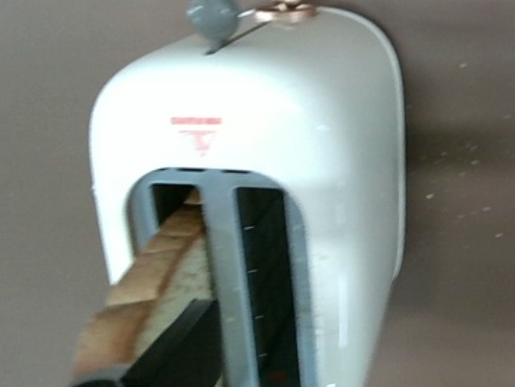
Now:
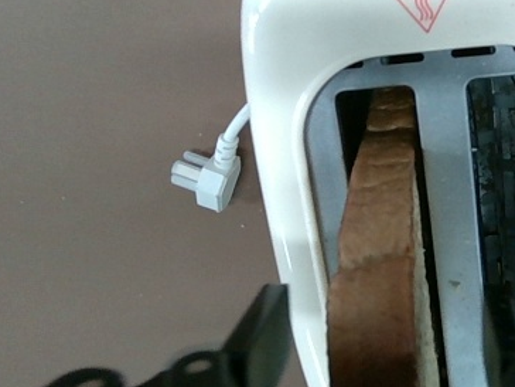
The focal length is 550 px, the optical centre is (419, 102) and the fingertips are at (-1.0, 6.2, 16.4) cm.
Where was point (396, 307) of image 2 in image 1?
[120, 338]
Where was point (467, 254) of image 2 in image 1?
[236, 297]
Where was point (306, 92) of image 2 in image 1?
[129, 183]
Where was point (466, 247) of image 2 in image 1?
[235, 293]
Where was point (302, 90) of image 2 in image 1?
[127, 181]
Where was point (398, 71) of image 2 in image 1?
[188, 176]
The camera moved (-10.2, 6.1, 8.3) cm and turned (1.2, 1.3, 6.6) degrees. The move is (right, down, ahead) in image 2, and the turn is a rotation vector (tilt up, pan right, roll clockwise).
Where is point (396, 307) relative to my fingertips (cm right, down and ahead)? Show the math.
In image 1: (120, 338)
Lens distortion: small
Without the rotation = (120, 338) rotated by (-1.2, -1.3, -6.6) degrees = (131, 389)
Parallax in x = 131 - 396 = -265 px
Pixels from centre = 131 - 419 = -288 px
Depth = (focal length * move right - pixels from centre * move ahead) / parallax = (550 * (-10.2) - (-288) * 8.3) / (-265) = (-5610 - (-2390.4)) / (-265) = -3219.6 / (-265) = 12.1 cm
Right of the camera = (x - centre x) * depth / focal length = (396 - 419) * 12.1 / 550 = -0.5 cm
Down from the camera = (y - centre y) * depth / focal length = (307 - 102) * 12.1 / 550 = 4.5 cm
Offset = (right, down, depth) - fingertips = (-0.5, 4.5, 12.1) - (-1.0, 6.2, 16.4) = (0.5, -1.7, -4.3) cm
Between the fingers? no
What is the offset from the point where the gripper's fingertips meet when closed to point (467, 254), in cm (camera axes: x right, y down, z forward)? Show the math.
In image 1: (236, 297)
Lens distortion: small
Without the rotation = (236, 297) rotated by (-1.2, -1.3, -6.6) degrees = (245, 332)
Parallax in x = 245 - 467 = -222 px
Pixels from centre = 245 - 419 = -174 px
Depth = (focal length * move right - pixels from centre * move ahead) / parallax = (550 * (-10.2) - (-174) * 8.3) / (-222) = (-5610 - (-1444.2)) / (-222) = -4165.8 / (-222) = 18.8 cm
Right of the camera = (x - centre x) * depth / focal length = (467 - 419) * 18.8 / 550 = 1.6 cm
Down from the camera = (y - centre y) * depth / focal length = (254 - 102) * 18.8 / 550 = 5.2 cm
Offset = (right, down, depth) - fingertips = (1.6, 5.2, 18.8) - (-1.0, 6.2, 16.4) = (2.6, -1.0, 2.4) cm
Between the fingers? no
